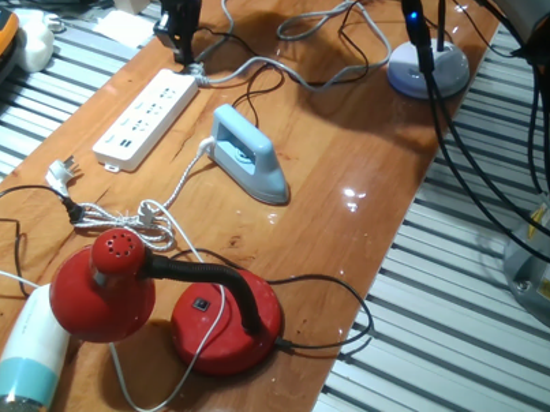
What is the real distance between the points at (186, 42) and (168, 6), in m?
0.11
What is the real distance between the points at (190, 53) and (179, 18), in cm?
9.8
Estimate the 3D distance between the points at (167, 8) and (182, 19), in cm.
3.4
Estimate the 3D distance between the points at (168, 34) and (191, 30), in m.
0.08
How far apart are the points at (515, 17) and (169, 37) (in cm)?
62.9
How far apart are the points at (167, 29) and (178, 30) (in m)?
0.05
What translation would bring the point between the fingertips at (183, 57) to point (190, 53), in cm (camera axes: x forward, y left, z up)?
0.9, -1.1, 0.9
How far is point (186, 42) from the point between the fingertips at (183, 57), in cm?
2.7
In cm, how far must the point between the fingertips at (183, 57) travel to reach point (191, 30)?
5.4
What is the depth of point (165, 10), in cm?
103.6
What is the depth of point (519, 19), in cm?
58.3
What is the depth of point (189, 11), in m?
1.08
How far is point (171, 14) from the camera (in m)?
1.03
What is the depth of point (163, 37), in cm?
104.6
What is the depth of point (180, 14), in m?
1.05
